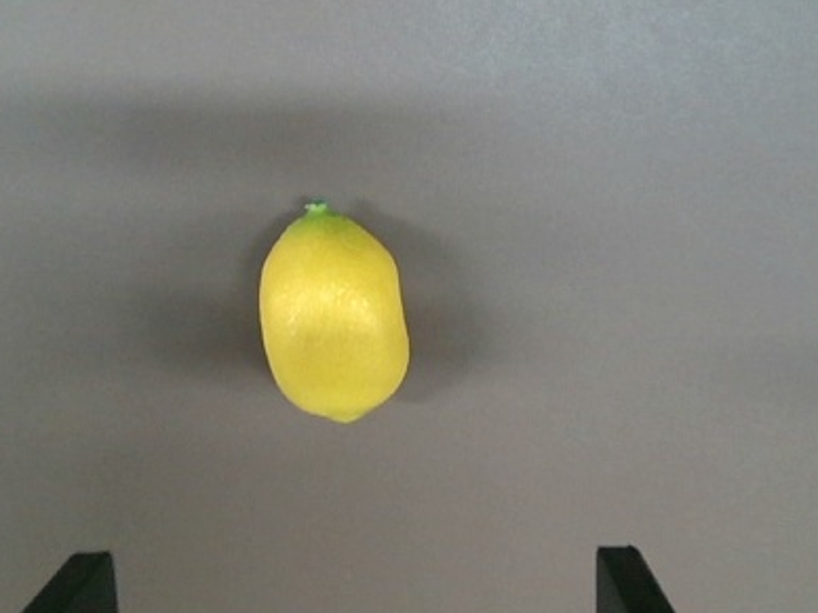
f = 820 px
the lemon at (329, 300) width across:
57 millimetres.
